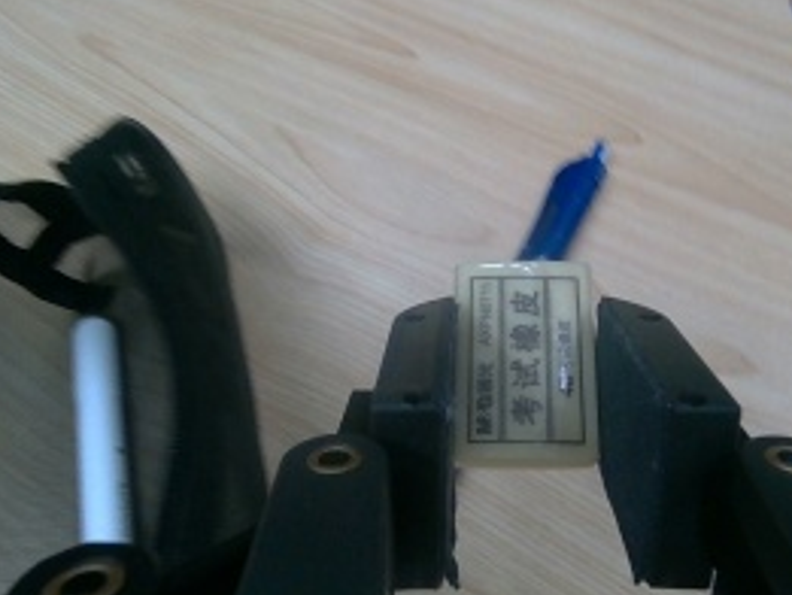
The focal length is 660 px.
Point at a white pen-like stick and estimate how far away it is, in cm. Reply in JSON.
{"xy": [98, 356], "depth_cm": 21.1}
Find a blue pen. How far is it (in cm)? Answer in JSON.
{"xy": [575, 186], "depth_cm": 22.0}
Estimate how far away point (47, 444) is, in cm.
20.6
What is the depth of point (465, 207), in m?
0.230
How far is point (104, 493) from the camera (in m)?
0.189
